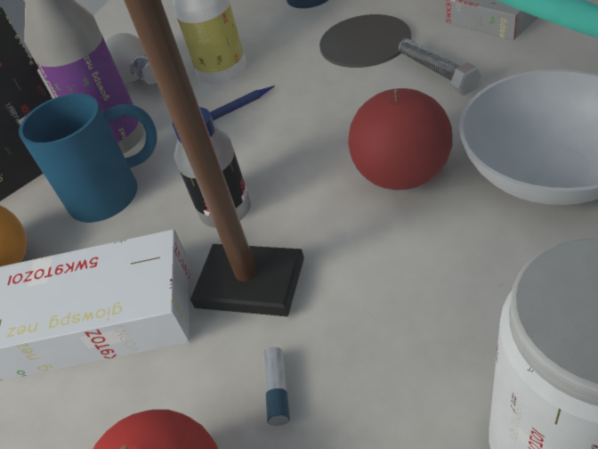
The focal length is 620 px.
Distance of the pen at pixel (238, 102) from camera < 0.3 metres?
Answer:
No.
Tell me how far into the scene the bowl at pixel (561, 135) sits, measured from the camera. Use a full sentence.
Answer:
The camera sees the bowl at pixel (561, 135) at a depth of 0.520 metres.
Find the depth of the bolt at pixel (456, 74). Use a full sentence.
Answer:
From the viewpoint of this photo, the bolt at pixel (456, 74) is 0.576 metres away.
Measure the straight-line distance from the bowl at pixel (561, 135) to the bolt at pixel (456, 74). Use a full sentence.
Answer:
A straight line from the bowl at pixel (561, 135) to the bolt at pixel (456, 74) would be 0.112 metres long.
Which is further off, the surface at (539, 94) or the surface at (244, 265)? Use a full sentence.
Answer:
Of the surface at (539, 94) and the surface at (244, 265), the camera is farther from the surface at (539, 94).
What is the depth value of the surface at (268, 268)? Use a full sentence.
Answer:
From the viewpoint of this photo, the surface at (268, 268) is 0.465 metres away.
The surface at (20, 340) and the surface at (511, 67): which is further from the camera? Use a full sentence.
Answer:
Seen from the camera, of the surface at (20, 340) and the surface at (511, 67) the further one is the surface at (511, 67).
